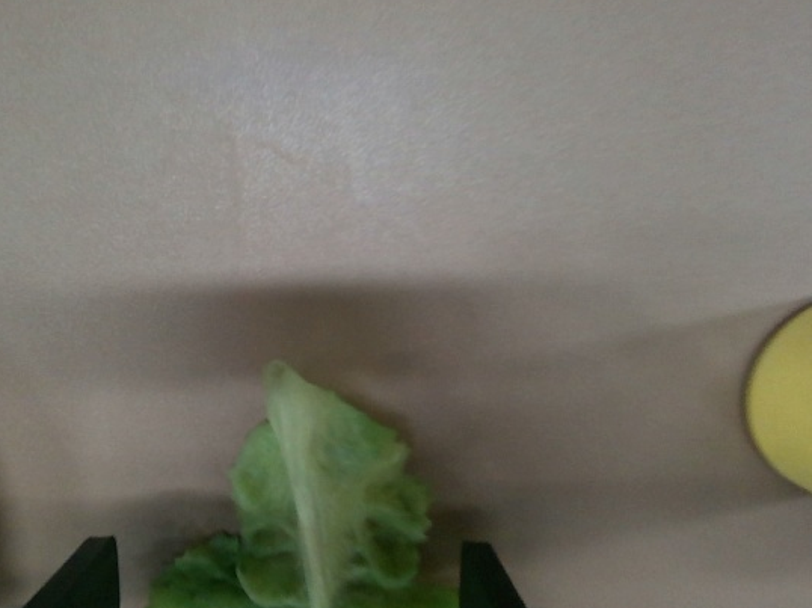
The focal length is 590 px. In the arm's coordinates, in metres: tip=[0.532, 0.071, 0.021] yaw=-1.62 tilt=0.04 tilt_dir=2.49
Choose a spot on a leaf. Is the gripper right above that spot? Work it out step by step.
Leaf: at (317, 590)
Going straight down, the gripper lands at: (296, 541)
Offset right in the picture ≈ 0.007 m
Offset up in the picture ≈ -0.015 m
Picture right, in the arm's axes = (cos(yaw), sin(yaw)) = (cos(-1.62), sin(-1.62)) = (-0.049, -0.999)
Picture up, in the arm's axes = (-sin(yaw), cos(yaw)) = (0.999, -0.049)
Move = offset right × picture right + offset up × picture up = 0.007 × (-0.049, -0.999) + (-0.015) × (0.999, -0.049) = (-0.015, -0.006) m
Target = tip + move = (0.532, 0.071) + (-0.015, -0.006) = (0.517, 0.065) m
Length of the move = √((-0.015)² + (-0.006)²) = 0.016 m
Lined up (within 0.02 m)? 0.016 < 0.02, so yes
